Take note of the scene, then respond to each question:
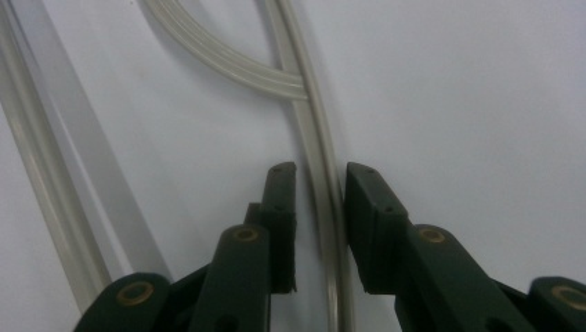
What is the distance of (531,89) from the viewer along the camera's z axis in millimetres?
114

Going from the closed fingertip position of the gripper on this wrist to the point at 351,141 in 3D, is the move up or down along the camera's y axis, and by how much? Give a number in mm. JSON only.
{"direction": "up", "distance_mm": 18}

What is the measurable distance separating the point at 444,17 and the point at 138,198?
0.439ft

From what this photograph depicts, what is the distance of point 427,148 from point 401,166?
12 mm

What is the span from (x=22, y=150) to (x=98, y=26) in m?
0.05

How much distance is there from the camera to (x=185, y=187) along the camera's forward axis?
10.8 centimetres

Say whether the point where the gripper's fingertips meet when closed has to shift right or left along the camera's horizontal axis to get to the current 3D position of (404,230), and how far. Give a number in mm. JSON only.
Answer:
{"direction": "right", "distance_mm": 17}

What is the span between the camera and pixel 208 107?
11.0 cm

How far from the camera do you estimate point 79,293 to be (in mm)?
104

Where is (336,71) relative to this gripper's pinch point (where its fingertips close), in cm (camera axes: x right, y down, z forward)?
(0.8, -4.4, 0.0)

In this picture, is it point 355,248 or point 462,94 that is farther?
point 462,94

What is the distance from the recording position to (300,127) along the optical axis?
0.356 feet

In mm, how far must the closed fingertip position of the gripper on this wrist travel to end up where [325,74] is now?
43

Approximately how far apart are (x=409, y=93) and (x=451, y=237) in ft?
0.21

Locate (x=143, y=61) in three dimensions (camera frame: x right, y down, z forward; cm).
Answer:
(-5.5, -3.9, 11.1)

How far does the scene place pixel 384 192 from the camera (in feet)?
0.26

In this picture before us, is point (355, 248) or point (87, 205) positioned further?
point (87, 205)

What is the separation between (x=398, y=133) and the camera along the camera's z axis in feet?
0.37

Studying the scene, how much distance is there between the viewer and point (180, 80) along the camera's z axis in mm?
111

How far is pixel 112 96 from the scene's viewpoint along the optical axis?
110mm

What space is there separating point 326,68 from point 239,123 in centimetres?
3.9

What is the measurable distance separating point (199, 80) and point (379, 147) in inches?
2.79

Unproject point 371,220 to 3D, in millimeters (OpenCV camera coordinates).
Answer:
(19, 13, 73)

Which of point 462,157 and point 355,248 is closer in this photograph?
point 355,248

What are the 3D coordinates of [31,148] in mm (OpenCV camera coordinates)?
(-92, -7, 106)
